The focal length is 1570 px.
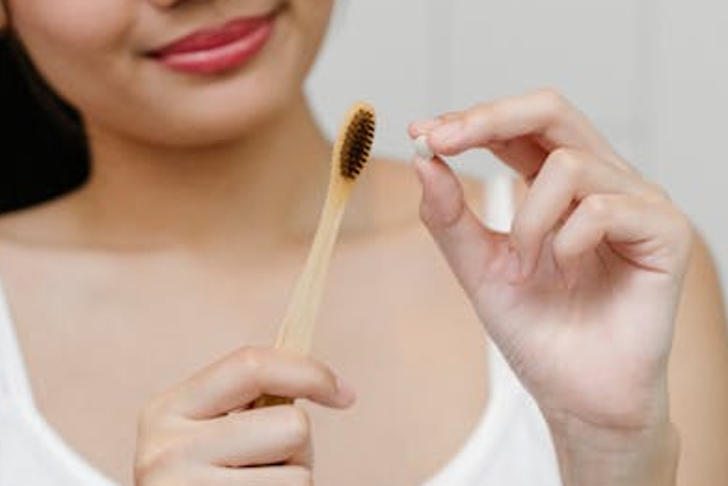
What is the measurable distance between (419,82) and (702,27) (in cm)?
27

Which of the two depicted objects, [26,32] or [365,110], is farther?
[26,32]

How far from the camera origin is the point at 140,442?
0.67 m

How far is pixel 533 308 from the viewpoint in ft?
2.39

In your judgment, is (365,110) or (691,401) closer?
(365,110)

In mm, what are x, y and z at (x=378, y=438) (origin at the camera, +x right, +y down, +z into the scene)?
(9, 112, 909)

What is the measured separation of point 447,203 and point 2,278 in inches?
14.6

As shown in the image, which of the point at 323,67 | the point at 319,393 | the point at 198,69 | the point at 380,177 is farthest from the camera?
the point at 323,67

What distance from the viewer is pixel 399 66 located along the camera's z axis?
1.48 metres

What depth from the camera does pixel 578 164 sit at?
0.66 m

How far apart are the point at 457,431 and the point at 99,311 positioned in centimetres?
23

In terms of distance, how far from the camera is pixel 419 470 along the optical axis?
898 millimetres

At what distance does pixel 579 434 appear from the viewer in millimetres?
723

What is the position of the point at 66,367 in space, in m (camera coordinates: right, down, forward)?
(-0.18, 0.07, 0.94)

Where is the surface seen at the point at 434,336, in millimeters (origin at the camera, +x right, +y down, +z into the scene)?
(43, 56, 944)

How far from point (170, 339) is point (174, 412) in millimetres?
310

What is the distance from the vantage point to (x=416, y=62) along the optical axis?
148 centimetres

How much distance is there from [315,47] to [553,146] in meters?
0.23

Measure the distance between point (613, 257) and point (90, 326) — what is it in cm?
38

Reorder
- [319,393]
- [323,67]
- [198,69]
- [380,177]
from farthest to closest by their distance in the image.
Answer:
1. [323,67]
2. [380,177]
3. [198,69]
4. [319,393]

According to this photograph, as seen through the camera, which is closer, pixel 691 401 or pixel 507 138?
pixel 507 138

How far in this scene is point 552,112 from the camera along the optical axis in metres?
0.67

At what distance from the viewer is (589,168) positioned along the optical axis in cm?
66
